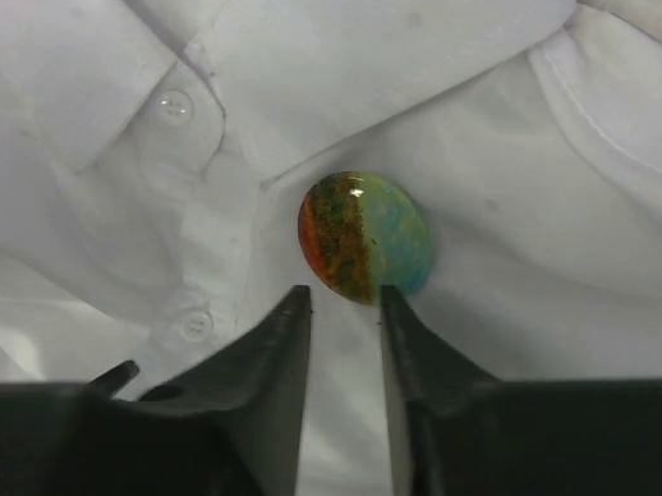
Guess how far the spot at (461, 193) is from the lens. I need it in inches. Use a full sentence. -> The spot at (461, 193) lies at roughly 5.2 in from the camera.
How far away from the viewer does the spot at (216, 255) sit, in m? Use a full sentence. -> In camera coordinates, the spot at (216, 255) has a depth of 0.191 m.
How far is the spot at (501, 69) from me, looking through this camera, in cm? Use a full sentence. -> Seen from the camera, the spot at (501, 69) lies at a depth of 11.6 cm.
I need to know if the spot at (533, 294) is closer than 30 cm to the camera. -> Yes.
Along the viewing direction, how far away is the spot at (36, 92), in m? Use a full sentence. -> The spot at (36, 92) sits 0.163 m from the camera.
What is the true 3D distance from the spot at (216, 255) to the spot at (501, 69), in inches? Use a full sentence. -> The distance of the spot at (216, 255) from the spot at (501, 69) is about 4.7 in.
